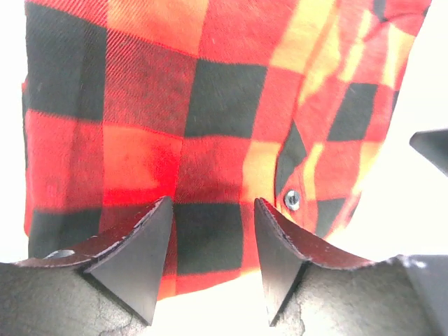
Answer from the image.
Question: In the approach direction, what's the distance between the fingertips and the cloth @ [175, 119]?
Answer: 3.2 centimetres

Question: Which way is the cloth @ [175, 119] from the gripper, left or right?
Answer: Left

